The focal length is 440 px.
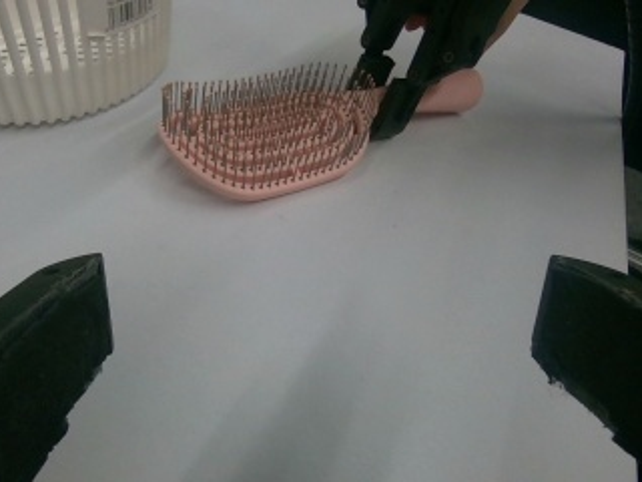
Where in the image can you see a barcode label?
(129,9)

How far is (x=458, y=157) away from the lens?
290mm

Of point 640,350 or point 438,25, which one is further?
point 438,25

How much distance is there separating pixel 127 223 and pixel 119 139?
0.201 ft

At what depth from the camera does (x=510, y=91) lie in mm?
373

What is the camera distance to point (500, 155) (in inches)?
11.97

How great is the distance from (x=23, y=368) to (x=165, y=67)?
261 mm

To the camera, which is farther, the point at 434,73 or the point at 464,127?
the point at 464,127

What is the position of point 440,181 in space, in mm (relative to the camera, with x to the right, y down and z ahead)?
(71, -36, 269)

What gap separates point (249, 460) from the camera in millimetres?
141

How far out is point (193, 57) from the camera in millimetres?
296

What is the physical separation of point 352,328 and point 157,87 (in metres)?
0.192

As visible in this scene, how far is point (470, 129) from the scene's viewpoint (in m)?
0.318

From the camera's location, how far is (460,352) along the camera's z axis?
19.0 cm

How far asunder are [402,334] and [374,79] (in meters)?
0.173

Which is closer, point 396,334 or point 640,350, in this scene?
point 640,350

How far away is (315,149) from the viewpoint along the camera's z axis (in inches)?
9.43

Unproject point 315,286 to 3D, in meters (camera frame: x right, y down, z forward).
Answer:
(-0.003, 0.020, 0.194)
